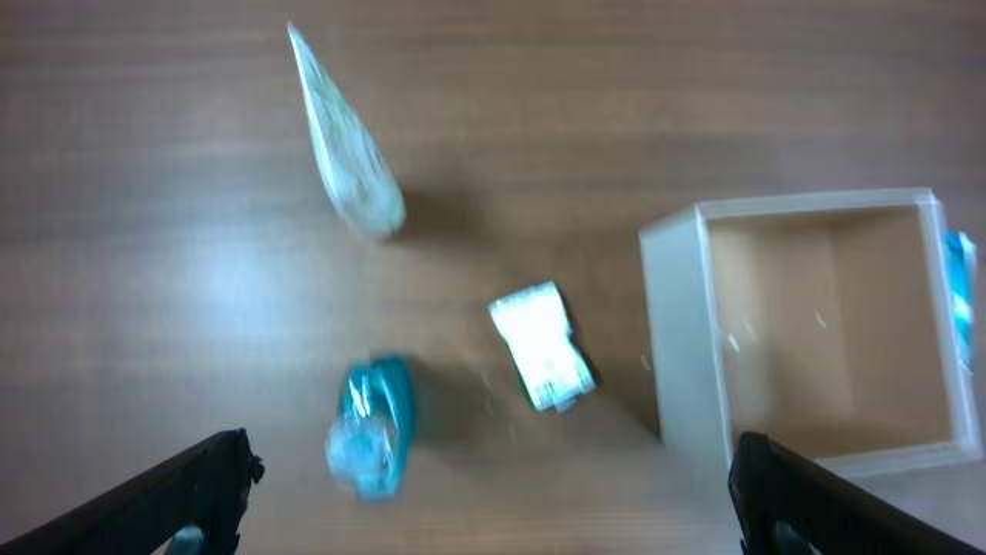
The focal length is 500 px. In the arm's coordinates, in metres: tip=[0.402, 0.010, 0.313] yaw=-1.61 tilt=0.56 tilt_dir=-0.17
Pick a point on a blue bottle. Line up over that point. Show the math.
Blue bottle: at (372, 432)
Going straight down, the gripper lands at: (462, 357)
Error right in the picture: about -0.046 m
Error up in the picture: about -0.027 m
Picture right, in the arm's axes = (cos(yaw), sin(yaw)) = (cos(-1.61), sin(-1.61)) = (-0.039, -0.999)
Picture up, in the arm's axes = (-sin(yaw), cos(yaw)) = (0.999, -0.039)
Move = error right * picture right + error up * picture up = -0.046 * (-0.039, -0.999) + (-0.027) * (0.999, -0.039) = (-0.025, 0.047) m
New position = tip + move = (0.402, 0.010) + (-0.025, 0.047) = (0.377, 0.057) m
Distance to move = sqrt((-0.025)^2 + 0.047^2) = 0.053 m
Lined up already (within 0.02 m)? 0.053 >= 0.02, so no
